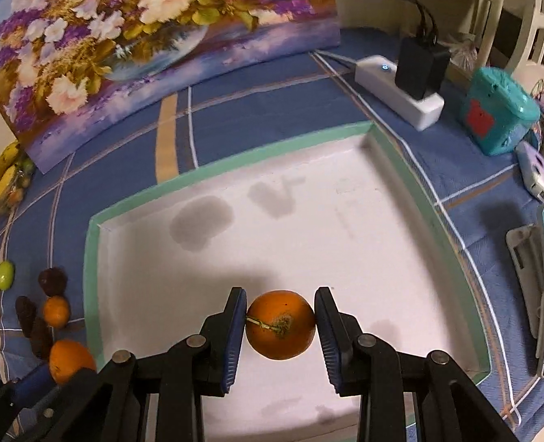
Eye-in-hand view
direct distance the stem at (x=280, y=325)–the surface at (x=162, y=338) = 124 mm
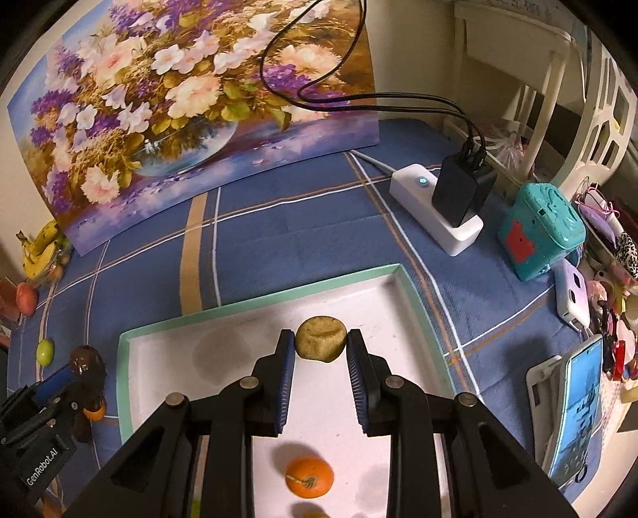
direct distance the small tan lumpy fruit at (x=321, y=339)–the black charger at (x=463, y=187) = 172 mm
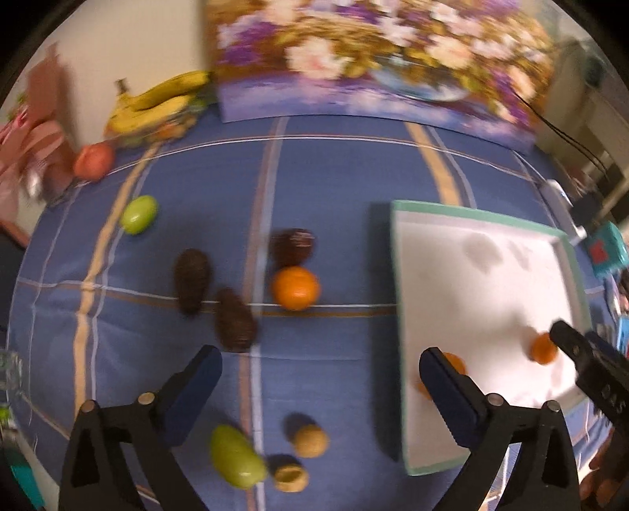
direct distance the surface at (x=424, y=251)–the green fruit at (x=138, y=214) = 307 mm
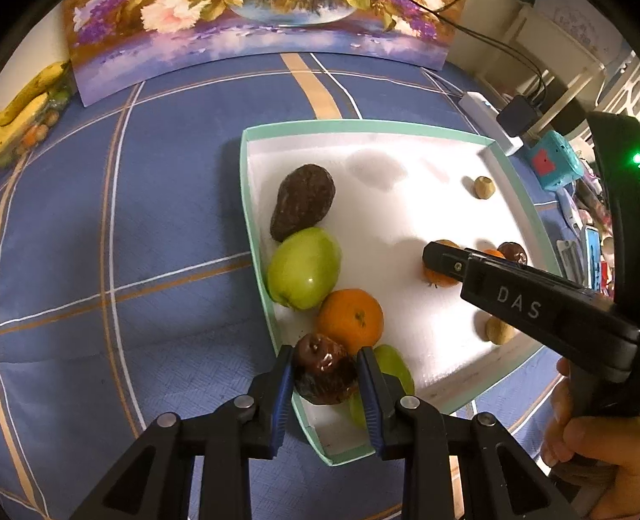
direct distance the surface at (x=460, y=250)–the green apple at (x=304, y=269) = 94 mm
